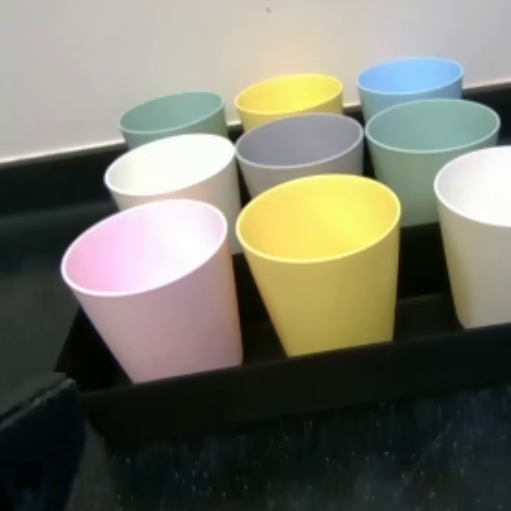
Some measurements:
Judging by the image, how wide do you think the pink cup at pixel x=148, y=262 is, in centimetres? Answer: From the image, the width of the pink cup at pixel x=148, y=262 is estimated at 6.5cm.
